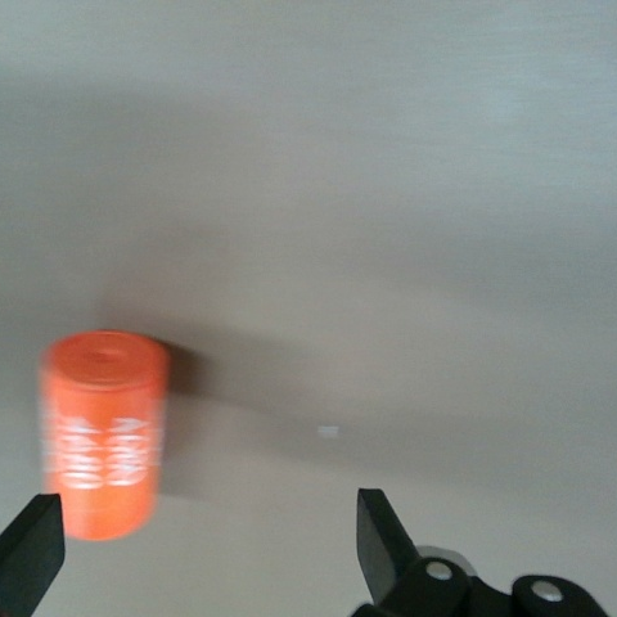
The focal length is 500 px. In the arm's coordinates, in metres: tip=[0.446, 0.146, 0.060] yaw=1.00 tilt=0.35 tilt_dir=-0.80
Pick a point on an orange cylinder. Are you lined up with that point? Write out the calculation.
Orange cylinder: pixel (102, 375)
Where the gripper would land: (233, 387)
Gap right in the picture ≈ -0.047 m
Gap up in the picture ≈ 0.026 m
Picture right, in the arm's axes = (cos(yaw), sin(yaw)) = (cos(1.00), sin(1.00)) = (0.540, 0.841)
Picture up, in the arm's axes = (-sin(yaw), cos(yaw)) = (-0.841, 0.540)
Move = gap right × picture right + gap up × picture up = -0.047 × (0.540, 0.841) + 0.026 × (-0.841, 0.540) = (-0.047, -0.025) m
Goal = tip + move = (0.446, 0.146) + (-0.047, -0.025) = (0.399, 0.121) m
Length of the move = √((-0.047)² + (-0.025)²) = 0.053 m
Lined up (within 0.02 m)? 0.053 ≥ 0.02, so no
